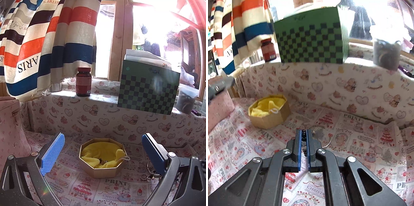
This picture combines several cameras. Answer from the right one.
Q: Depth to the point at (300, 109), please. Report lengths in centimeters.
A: 30.8 cm, roughly.
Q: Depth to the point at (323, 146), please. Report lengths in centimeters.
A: 19.0 cm, roughly.
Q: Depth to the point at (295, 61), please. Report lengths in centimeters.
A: 23.9 cm, roughly.
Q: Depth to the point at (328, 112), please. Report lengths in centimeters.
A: 28.7 cm, roughly.
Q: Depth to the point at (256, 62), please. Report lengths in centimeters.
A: 42.1 cm, roughly.
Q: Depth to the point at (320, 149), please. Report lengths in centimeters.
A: 8.1 cm, roughly.
